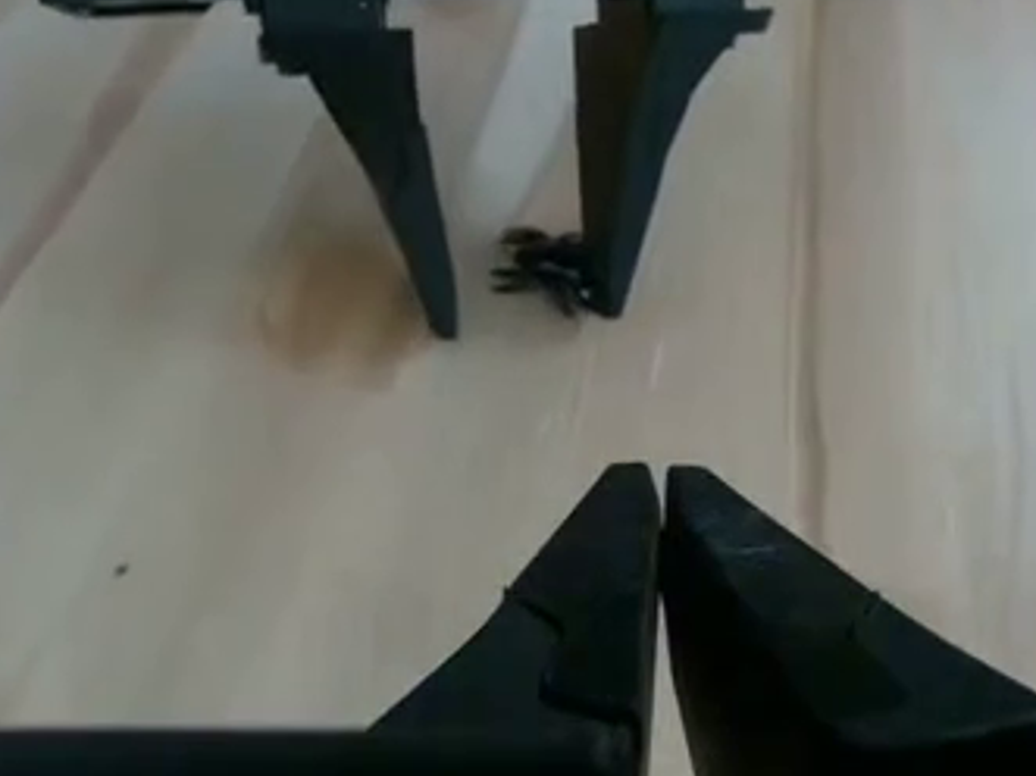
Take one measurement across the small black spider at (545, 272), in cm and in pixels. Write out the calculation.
True size ~ 2.3 cm
Edges: (496, 268), (586, 276)
Size in the image = sqrt((586 - 496)**2 + (276 - 268)**2) = 90 px
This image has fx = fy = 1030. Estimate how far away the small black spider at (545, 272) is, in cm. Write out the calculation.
Depth = focal length * true size / size in the image = 1030 * 2.3 / 90 = 26.3 cm
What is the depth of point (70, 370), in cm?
21.6
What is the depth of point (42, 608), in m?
0.186
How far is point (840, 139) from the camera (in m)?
0.324
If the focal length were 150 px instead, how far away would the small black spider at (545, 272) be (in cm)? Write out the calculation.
Depth = focal length * true size / size in the image = 150 * 2.3 / 90 = 3.8 cm
